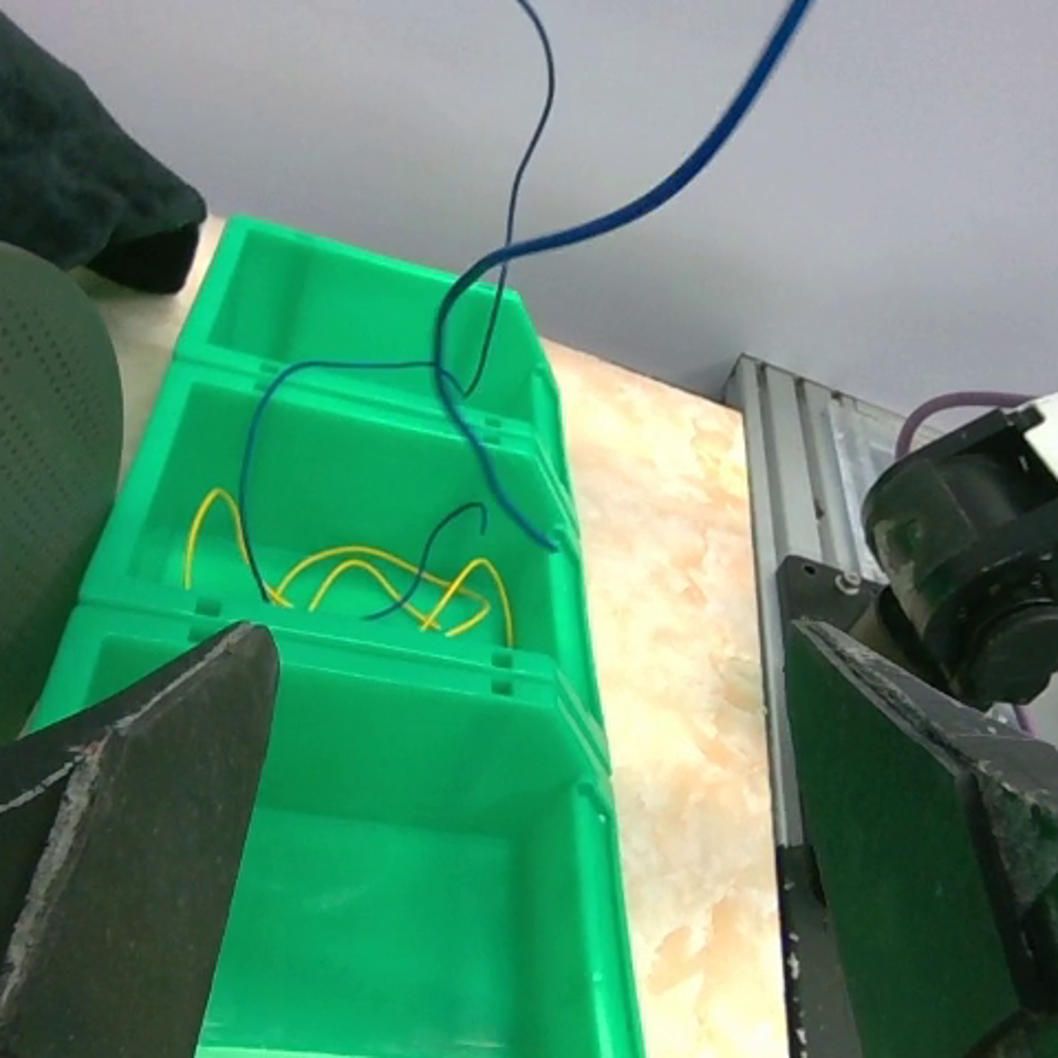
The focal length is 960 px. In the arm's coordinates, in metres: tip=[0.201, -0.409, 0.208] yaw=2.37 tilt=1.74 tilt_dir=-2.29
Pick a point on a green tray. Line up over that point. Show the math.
Green tray: at (426, 920)
Where the gripper would land: below the picture
Gap right in the picture ≈ 0.021 m
Gap up in the picture ≈ 0.055 m
Picture right, in the arm's axes = (cos(yaw), sin(yaw)) = (cos(2.37), sin(2.37)) = (-0.717, 0.697)
Picture up, in the arm's axes = (-sin(yaw), cos(yaw)) = (-0.697, -0.717)
Move = gap right * picture right + gap up * picture up = 0.021 * (-0.717, 0.697) + 0.055 * (-0.697, -0.717) = (-0.053, -0.025) m
Goal = tip + move = (0.201, -0.409) + (-0.053, -0.025) = (0.148, -0.434) m
Length of the move = sqrt((-0.053)^2 + (-0.025)^2) = 0.059 m
Already lined up (within 0.02 m)? 0.059 >= 0.02, so no
